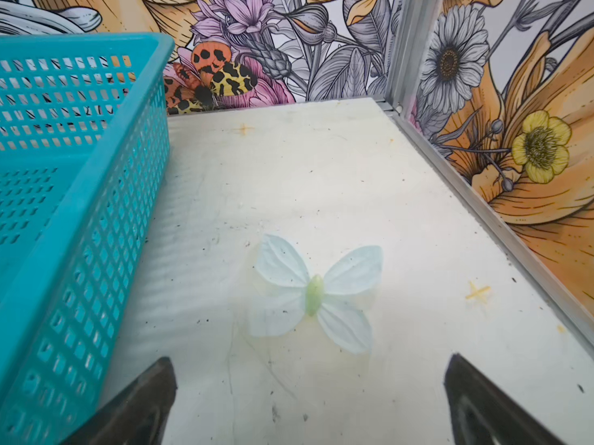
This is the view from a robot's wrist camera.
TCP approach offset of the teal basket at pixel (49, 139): 9.3 in
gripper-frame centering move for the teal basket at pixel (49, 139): left 10.8 in; up 1.1 in
